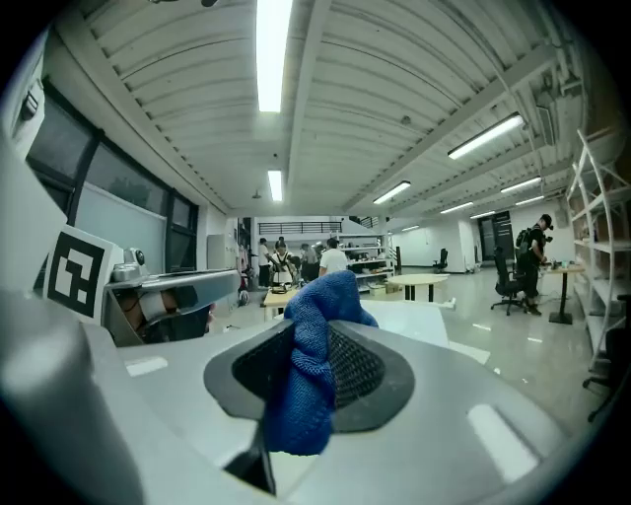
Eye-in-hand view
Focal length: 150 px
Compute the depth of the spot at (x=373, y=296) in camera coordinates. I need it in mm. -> Estimated at 3875 millimetres.
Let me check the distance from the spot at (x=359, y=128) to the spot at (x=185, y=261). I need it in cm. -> My estimate is 398.2 centimetres.
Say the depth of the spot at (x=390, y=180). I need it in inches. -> It's roughly 115.4 inches from the lens.
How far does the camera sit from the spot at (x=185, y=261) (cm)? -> 259.3 centimetres, roughly.
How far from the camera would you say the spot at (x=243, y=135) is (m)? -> Approximately 1.551 metres.
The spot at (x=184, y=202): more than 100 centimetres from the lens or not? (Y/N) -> Y
